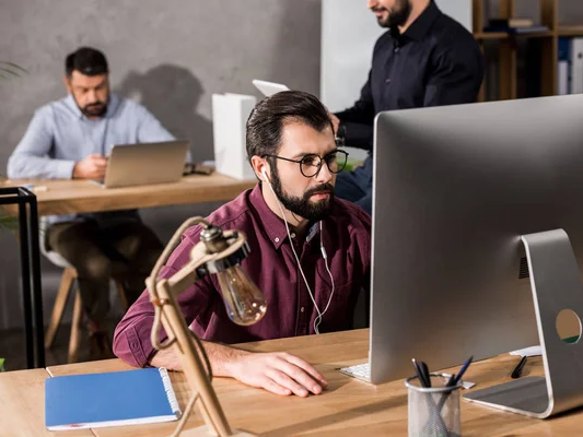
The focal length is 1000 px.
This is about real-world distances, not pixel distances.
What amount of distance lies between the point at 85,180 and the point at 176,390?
261cm

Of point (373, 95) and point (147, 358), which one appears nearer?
point (147, 358)

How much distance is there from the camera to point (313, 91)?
538 centimetres

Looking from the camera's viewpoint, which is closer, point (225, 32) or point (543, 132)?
point (543, 132)

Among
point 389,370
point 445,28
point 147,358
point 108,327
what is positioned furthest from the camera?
point 108,327

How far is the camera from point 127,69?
4.95 metres

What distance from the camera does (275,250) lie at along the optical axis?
2.11 meters

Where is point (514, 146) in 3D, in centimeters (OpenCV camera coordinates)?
(33, -11, 150)

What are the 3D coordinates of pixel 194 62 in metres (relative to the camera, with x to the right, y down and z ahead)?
(-0.50, -0.80, 5.09)

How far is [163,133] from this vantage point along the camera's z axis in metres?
4.73

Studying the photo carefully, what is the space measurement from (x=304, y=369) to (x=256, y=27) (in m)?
3.71

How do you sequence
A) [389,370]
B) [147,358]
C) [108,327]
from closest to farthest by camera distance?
1. [389,370]
2. [147,358]
3. [108,327]

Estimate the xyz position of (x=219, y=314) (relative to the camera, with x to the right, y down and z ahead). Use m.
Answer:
(-0.15, 0.20, 2.06)

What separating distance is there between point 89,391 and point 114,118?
309 cm

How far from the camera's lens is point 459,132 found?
1.45m

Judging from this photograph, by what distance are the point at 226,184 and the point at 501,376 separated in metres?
2.44

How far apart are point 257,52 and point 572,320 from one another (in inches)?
149

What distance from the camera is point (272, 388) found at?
1669mm

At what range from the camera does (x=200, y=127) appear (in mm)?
5166

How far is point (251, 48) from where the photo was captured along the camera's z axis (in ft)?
17.0

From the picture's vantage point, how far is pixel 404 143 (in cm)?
141

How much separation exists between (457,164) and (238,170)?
278cm

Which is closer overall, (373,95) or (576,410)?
(576,410)
